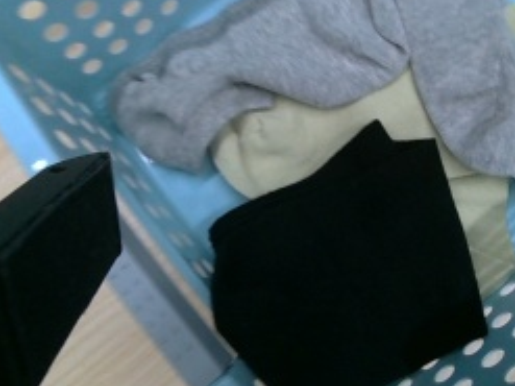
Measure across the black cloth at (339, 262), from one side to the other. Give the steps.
Actual size ≈ 8.9 cm
Edges: (298, 182), (399, 376)
Size in pixels = sqrt((399 - 298)^2 + (376 - 182)^2) = 219 px
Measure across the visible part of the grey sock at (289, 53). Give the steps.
Actual size ≈ 14.3 cm
Edges: (122, 126), (395, 7)
Size in pixels = sqrt((395 - 122)^2 + (126 - 7)^2) = 298 px
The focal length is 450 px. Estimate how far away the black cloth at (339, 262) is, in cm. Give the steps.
Depth = focal length * actual size / size in pixels = 450 * 8.9 / 219 = 18.3 cm
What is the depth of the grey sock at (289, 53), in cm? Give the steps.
Depth = focal length * actual size / size in pixels = 450 * 14.3 / 298 = 21.6 cm
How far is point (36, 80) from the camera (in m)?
0.17
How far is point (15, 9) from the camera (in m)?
0.16
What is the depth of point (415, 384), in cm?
17.8
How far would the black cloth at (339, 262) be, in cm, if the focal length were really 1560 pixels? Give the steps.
Depth = focal length * actual size / size in pixels = 1560 * 8.9 / 219 = 63.4 cm
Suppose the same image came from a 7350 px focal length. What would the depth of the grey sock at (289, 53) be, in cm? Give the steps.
Depth = focal length * actual size / size in pixels = 7350 * 14.3 / 298 = 352.7 cm
